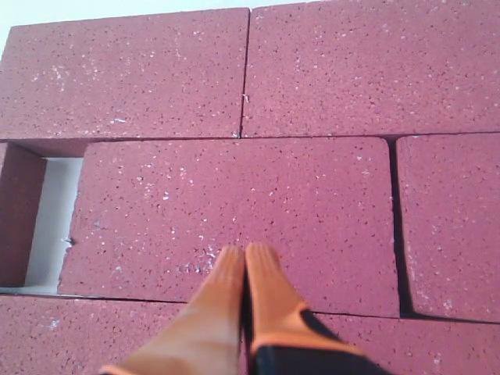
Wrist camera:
<question>Give the distance from the end effector fingertips to the brick at pixel (448,172). Measure in cm.</question>
<answer>18.8</answer>
